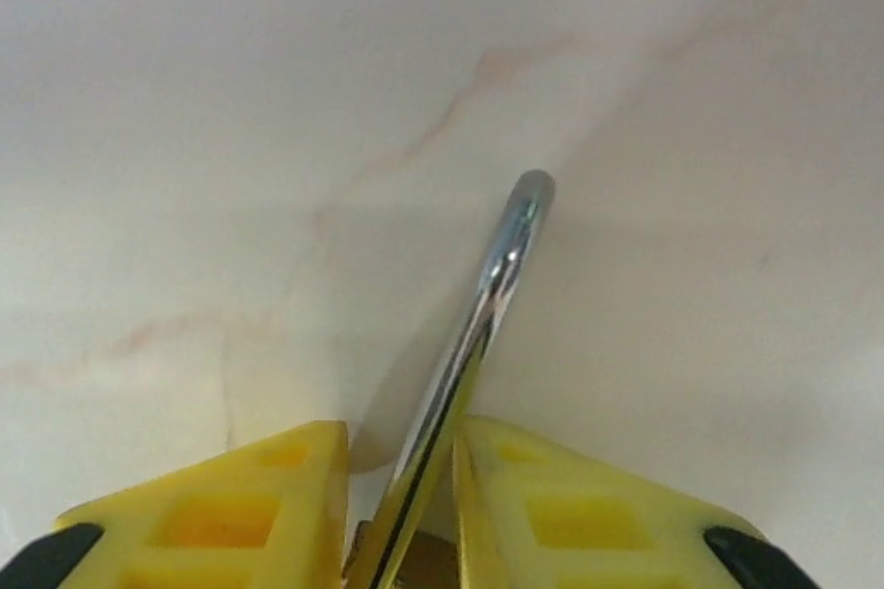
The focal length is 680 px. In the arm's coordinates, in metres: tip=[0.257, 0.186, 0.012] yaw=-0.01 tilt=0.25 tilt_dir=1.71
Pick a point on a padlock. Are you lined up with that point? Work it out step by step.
Padlock: at (486, 305)
Going straight down, the gripper lands at: (402, 453)
Error right in the picture ≈ 0.011 m
Error up in the picture ≈ 0.022 m
Picture right, in the arm's axes = (cos(yaw), sin(yaw)) = (cos(-0.01), sin(-0.01)) = (1.000, -0.010)
Picture up, in the arm's axes = (-sin(yaw), cos(yaw)) = (0.010, 1.000)
Move = error right × picture right + error up × picture up = 0.011 × (1.000, -0.010) + 0.022 × (0.010, 1.000) = (0.011, 0.022) m
Goal = tip + move = (0.257, 0.186) + (0.011, 0.022) = (0.268, 0.208) m
Length of the move = √(0.011² + 0.022²) = 0.025 m
Lined up (within 0.02 m)? 0.025 ≥ 0.02, so no
